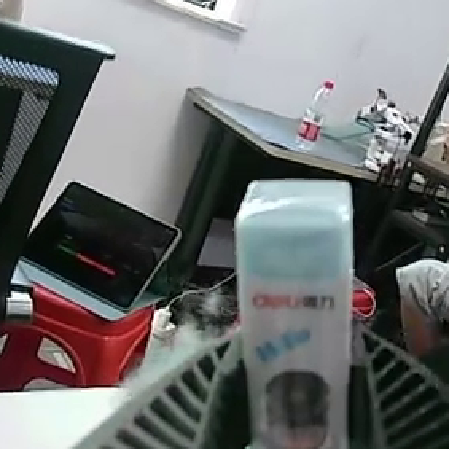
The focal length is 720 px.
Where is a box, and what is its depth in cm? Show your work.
Location: (296, 285)
Edge pixels: (245, 365), (349, 365)
Size in pixels = 349 − 245 = 104 px
Actual size ≈ 1.7 cm
Distance from the camera = focal length × actual size / size in pixels = 720 × 1.7 / 104 = 11.8 cm
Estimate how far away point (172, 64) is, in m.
2.14
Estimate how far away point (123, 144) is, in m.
2.14
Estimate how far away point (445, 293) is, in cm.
175.6
